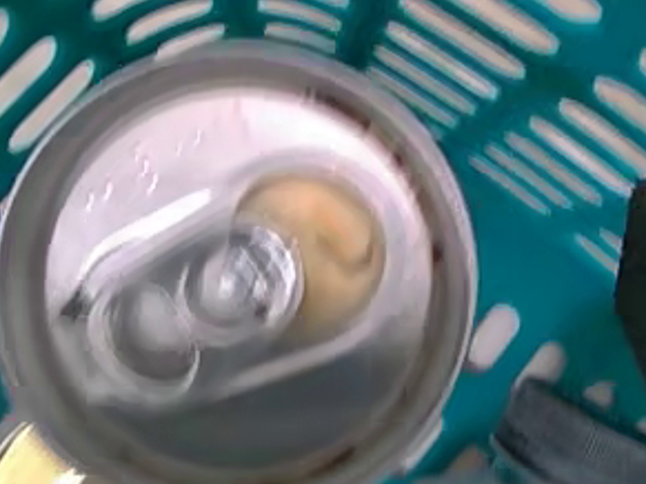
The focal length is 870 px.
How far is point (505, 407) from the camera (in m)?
0.216
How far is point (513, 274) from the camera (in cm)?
24.4
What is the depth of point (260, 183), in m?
0.096
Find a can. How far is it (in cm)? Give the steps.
Position in the image: (229, 291)
Edges: (10, 202), (461, 360)
Span in pixels = √((461 - 10)² + (360 - 202)²) = 478 px
True span ≈ 5.3 cm
Depth = focal length · true span / span in pixels = 870 · 5.3 / 478 = 9.6 cm
